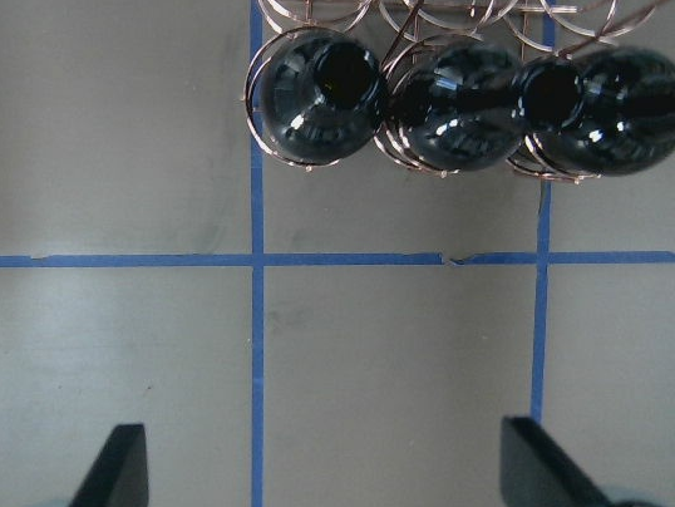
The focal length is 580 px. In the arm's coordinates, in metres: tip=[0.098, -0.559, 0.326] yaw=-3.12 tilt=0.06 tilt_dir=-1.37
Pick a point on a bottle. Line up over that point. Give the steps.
Bottle: at (321, 85)
Going straight down, the gripper lands at: (296, 275)
Offset right in the picture ~ 0.006 m
Offset up in the picture ~ 0.107 m
Picture right, in the arm's axes = (cos(yaw), sin(yaw)) = (cos(-3.12), sin(-3.12)) = (-1.000, -0.022)
Picture up, in the arm's axes = (-sin(yaw), cos(yaw)) = (0.022, -1.000)
Move = offset right * picture right + offset up * picture up = 0.006 * (-1.000, -0.022) + 0.107 * (0.022, -1.000) = (-0.004, -0.107) m
Target = tip + move = (0.098, -0.559) + (-0.004, -0.107) = (0.094, -0.666) m
Length of the move = sqrt((-0.004)**2 + (-0.107)**2) = 0.107 m
Lined up before moving (within 0.02 m)? 0.107 >= 0.02, so no
